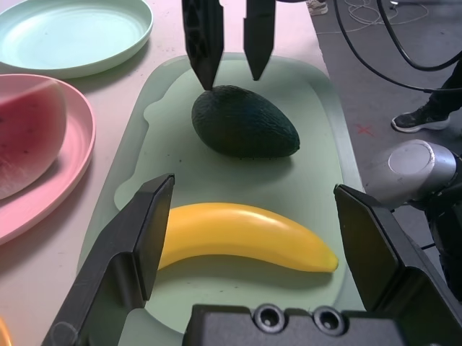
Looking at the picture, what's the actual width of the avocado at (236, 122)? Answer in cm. About 5.5 centimetres.
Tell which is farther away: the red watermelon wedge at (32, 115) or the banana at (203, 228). The red watermelon wedge.
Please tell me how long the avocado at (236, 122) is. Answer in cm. About 8.0 centimetres.
